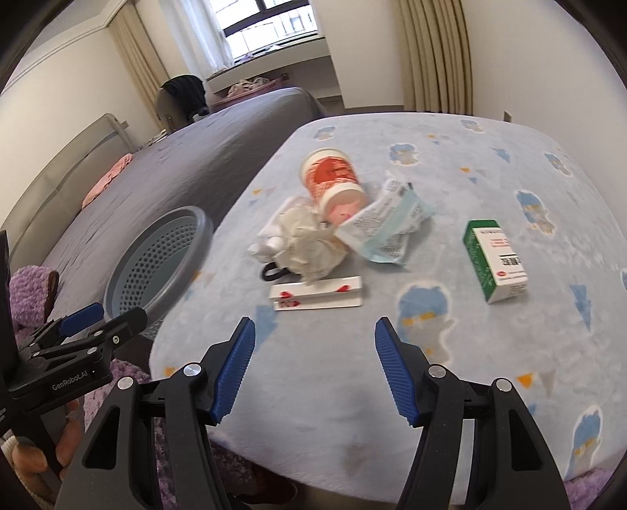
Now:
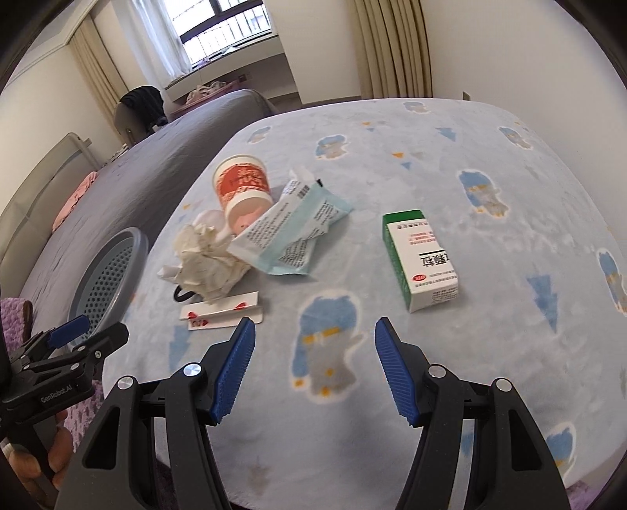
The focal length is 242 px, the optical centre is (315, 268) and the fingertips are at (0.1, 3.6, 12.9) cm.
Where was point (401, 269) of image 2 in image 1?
[486, 266]
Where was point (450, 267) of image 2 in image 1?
[521, 268]
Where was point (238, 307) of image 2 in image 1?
[341, 290]
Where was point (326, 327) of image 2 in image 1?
[422, 312]
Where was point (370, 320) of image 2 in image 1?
[458, 308]
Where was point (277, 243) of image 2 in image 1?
[383, 233]
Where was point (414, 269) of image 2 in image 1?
[497, 266]
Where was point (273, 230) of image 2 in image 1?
[380, 221]
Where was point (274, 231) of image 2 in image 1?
[380, 222]
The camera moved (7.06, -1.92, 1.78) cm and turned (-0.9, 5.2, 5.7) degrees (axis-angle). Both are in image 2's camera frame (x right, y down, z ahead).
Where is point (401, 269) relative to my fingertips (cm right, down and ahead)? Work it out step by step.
Same point in image 1: (486, 266)
Lens distortion: too large to triangulate
Estimated depth ≈ 16.8 cm
Right of the camera ≈ 6.2 cm
Down from the camera ≈ 0.1 cm
Offset = (right, down, depth) - fingertips = (6.2, 0.1, 16.8) - (0.1, 3.6, 12.9) = (6.1, -3.5, 3.9) cm
If I closed now, would that point be between the fingertips? no
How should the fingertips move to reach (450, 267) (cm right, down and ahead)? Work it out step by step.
Same point in image 1: (521, 268)
Lens distortion: too large to triangulate
Estimated depth ≈ 15.4 cm
Right of the camera ≈ 9.7 cm
Down from the camera ≈ -0.1 cm
Offset = (right, down, depth) - fingertips = (9.7, -0.1, 15.4) - (0.1, 3.6, 12.9) = (9.6, -3.7, 2.5) cm
If I closed now, would that point be between the fingertips? no
